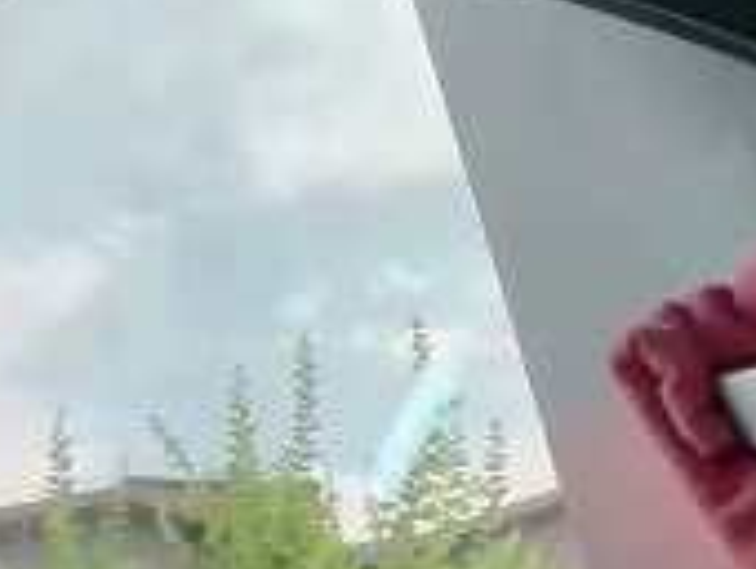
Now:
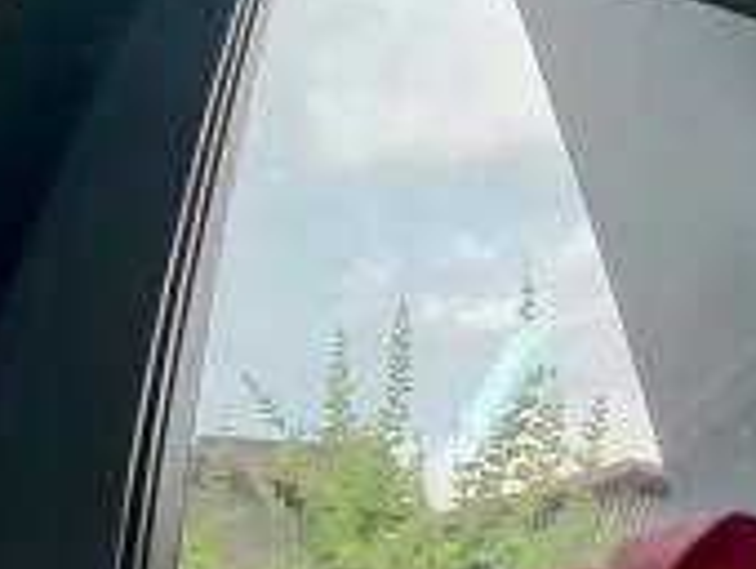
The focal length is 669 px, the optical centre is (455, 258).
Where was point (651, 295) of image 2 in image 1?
[552, 324]
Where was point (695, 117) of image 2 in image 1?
[592, 136]
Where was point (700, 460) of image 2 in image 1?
[604, 499]
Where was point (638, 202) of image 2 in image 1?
[537, 226]
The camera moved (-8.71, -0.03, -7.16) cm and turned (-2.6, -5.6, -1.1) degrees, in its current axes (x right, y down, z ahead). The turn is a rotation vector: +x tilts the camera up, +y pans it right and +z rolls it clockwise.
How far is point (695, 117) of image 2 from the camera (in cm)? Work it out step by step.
Same point in image 1: (592, 136)
Lens distortion: too large to triangulate
Estimated depth ≈ 116.0 cm
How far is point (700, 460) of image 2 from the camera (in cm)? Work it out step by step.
Same point in image 1: (604, 499)
Lens distortion: too large to triangulate
Estimated depth ≈ 107.2 cm
